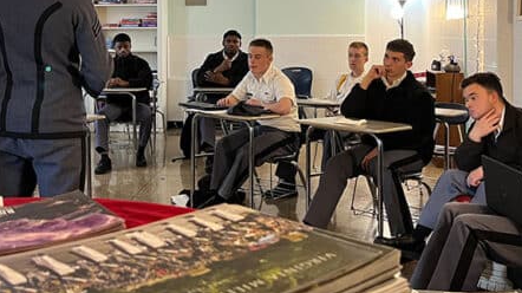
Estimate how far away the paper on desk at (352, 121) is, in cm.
389.6
